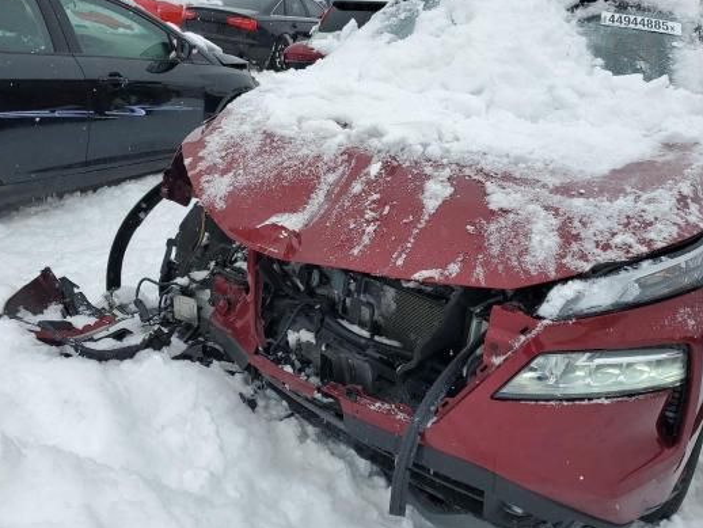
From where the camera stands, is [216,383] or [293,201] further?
[216,383]

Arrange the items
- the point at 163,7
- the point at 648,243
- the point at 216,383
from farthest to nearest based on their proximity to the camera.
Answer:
the point at 163,7 > the point at 216,383 > the point at 648,243

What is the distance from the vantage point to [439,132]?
7.50 ft

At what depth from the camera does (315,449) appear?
98.5 inches

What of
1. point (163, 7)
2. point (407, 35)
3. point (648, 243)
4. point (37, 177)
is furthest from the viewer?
point (163, 7)

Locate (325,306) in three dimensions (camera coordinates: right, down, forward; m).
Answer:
(-0.09, 0.15, 2.34)

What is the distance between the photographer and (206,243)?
283 cm

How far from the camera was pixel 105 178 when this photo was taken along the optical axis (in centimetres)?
465

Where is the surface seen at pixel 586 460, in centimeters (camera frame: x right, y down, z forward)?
(60, 50, 172)

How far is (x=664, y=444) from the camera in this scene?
69.2 inches

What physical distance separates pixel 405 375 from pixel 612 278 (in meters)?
0.71

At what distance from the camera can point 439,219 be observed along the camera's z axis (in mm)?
1882

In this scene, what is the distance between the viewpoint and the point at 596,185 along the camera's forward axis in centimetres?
196

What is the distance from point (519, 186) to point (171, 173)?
1.46 metres

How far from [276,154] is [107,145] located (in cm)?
267

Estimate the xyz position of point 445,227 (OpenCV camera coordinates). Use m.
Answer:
(0.26, -0.10, 1.85)

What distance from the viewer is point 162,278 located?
292 centimetres

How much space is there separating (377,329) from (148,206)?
136cm

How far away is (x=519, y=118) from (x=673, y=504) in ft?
4.74

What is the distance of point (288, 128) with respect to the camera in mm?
2440

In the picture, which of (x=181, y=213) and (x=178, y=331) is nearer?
(x=178, y=331)

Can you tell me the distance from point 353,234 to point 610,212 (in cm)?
71

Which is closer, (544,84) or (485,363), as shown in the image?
(485,363)
